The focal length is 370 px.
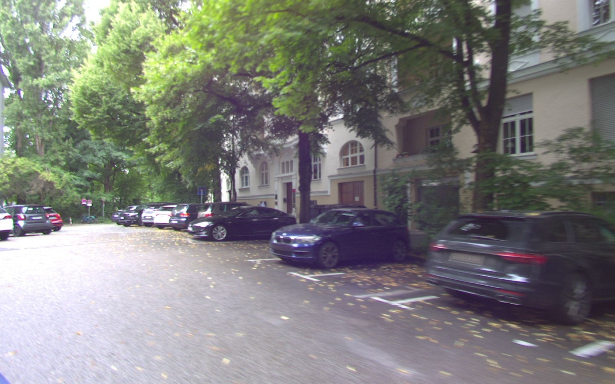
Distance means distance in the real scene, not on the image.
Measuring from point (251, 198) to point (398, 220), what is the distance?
25.6m

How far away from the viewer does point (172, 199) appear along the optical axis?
99.3 feet

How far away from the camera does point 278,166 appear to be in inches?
1211

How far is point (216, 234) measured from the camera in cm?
1437

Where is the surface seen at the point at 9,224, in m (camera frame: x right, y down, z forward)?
(-12.27, 1.30, 14.45)

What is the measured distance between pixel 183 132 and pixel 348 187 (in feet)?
42.0

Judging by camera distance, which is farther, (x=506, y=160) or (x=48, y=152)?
(x=48, y=152)

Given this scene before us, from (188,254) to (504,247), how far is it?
834 centimetres

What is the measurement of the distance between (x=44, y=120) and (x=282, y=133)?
30.3 meters

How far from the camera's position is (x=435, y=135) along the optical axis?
69.1 ft

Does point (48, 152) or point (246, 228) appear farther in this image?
point (48, 152)

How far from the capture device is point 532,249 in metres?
4.43

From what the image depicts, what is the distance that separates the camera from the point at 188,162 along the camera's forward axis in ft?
55.5

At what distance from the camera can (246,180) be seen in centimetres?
3650

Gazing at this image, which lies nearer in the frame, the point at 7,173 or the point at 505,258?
the point at 505,258

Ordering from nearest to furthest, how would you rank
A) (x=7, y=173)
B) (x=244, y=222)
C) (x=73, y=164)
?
(x=244, y=222), (x=7, y=173), (x=73, y=164)

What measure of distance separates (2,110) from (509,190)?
5071cm

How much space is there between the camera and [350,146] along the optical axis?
23.8 meters

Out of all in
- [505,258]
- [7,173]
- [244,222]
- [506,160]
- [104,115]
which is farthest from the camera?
[7,173]

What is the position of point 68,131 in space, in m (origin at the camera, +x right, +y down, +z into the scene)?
(-29.07, -7.11, 43.07)

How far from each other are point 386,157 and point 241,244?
10.7 m

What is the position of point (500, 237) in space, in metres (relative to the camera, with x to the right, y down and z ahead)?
(2.45, 0.57, 4.84)

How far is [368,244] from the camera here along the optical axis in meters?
9.25
